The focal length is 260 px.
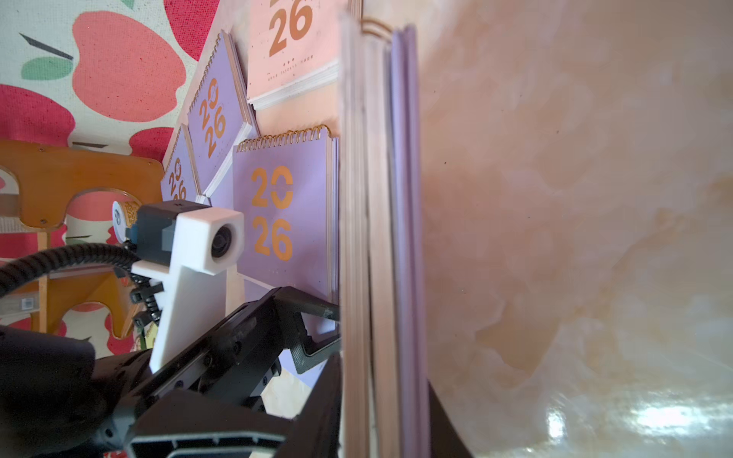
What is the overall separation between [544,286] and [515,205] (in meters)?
0.040

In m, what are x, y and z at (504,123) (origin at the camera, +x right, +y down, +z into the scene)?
(0.074, -0.050, 0.139)

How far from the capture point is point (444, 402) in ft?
0.531

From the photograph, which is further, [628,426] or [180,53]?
[180,53]

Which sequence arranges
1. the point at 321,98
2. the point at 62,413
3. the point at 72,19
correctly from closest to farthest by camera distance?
the point at 62,413, the point at 321,98, the point at 72,19

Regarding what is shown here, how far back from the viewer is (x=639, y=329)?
0.357 feet

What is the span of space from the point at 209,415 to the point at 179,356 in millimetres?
66

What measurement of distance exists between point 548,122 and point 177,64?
55.0cm

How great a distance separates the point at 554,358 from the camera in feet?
0.416

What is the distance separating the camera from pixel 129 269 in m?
0.157

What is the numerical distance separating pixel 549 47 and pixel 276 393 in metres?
0.350

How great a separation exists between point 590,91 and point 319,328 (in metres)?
0.211

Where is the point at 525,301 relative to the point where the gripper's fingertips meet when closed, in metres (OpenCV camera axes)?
(0.082, -0.012, 0.039)

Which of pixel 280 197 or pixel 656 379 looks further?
pixel 280 197

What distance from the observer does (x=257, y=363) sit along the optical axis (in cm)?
17.1

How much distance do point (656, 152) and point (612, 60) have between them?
4.2 cm

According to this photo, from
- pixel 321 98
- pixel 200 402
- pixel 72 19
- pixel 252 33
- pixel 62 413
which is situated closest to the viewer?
pixel 200 402

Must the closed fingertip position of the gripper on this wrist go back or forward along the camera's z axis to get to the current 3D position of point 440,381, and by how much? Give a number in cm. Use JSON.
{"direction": "forward", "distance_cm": 6.8}

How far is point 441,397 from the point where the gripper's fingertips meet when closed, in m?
0.098

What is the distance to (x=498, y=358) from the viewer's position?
0.142 meters

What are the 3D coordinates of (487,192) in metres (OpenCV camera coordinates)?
(0.067, -0.016, 0.145)

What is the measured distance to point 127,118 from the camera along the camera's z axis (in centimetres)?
47.3

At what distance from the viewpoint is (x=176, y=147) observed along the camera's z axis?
1.440 feet

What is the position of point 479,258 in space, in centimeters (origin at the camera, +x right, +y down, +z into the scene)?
(6.4, 2.0, 14.8)

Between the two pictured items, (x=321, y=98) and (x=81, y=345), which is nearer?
(x=81, y=345)

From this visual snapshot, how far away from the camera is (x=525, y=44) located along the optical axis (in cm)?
13.3

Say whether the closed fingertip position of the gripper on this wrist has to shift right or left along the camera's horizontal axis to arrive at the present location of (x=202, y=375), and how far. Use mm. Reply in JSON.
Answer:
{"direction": "left", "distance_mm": 94}
